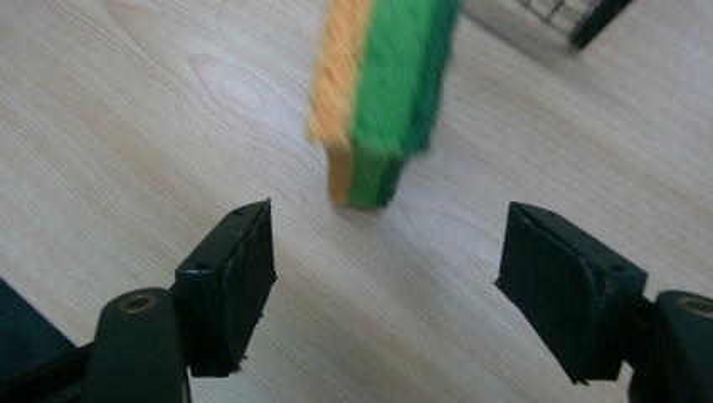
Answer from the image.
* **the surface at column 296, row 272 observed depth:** 16.0 cm.
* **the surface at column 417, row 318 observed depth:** 15.6 cm.
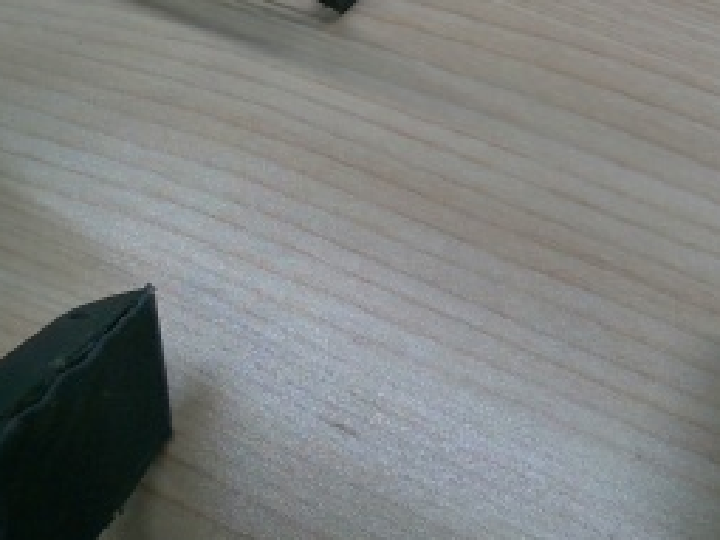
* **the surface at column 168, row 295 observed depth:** 11.0 cm.
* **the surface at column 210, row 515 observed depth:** 9.4 cm.
